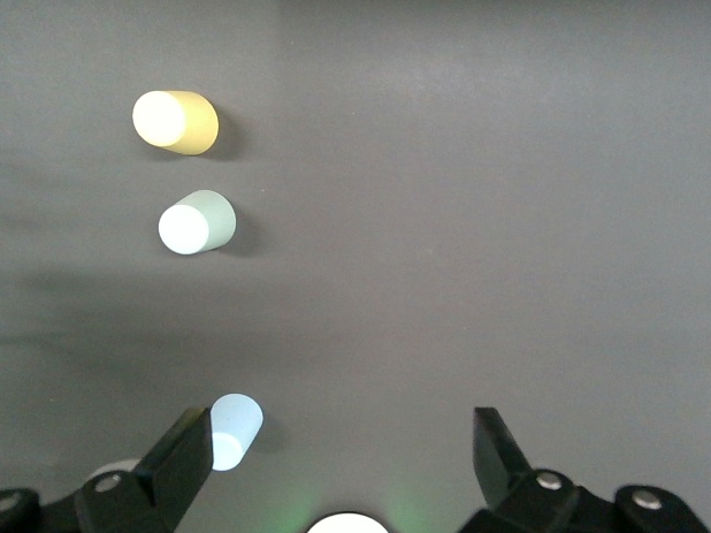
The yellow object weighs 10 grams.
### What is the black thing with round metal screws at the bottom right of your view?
It is one of the fingers of your gripper.

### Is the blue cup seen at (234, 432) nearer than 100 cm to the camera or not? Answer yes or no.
yes

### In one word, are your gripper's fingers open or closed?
Open

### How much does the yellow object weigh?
10 grams

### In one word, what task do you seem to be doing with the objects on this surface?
Grasping

